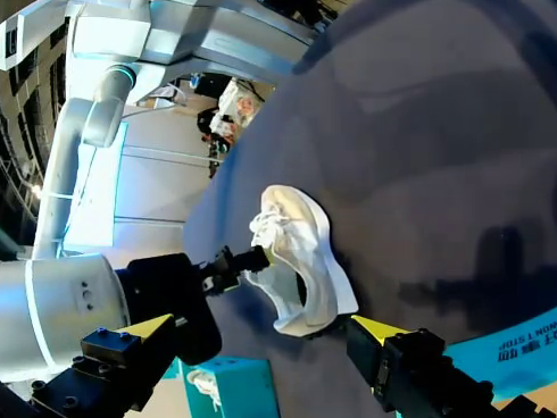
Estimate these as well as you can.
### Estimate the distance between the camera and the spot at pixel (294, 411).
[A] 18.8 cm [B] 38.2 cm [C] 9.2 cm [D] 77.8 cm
B

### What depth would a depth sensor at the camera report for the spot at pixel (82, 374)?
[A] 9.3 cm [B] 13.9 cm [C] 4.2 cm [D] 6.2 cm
C

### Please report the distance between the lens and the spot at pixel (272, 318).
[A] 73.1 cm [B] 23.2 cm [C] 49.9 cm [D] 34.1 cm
C

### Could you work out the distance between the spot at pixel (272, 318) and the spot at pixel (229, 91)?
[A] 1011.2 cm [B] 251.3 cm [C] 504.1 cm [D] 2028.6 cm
B

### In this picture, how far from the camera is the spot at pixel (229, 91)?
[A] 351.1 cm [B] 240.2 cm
B

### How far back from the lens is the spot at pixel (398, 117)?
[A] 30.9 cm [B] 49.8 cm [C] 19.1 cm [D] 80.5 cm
A

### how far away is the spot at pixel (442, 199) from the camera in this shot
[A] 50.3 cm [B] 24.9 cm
B

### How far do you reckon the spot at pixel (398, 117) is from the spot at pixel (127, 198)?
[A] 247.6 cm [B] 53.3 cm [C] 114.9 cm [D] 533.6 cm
A

